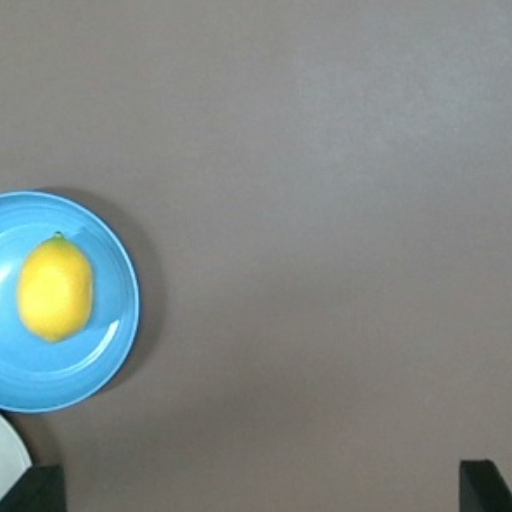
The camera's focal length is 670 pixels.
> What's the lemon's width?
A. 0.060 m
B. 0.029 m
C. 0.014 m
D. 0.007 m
A
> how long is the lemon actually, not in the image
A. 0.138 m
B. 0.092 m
B
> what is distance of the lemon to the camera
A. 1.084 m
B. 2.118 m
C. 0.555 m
C
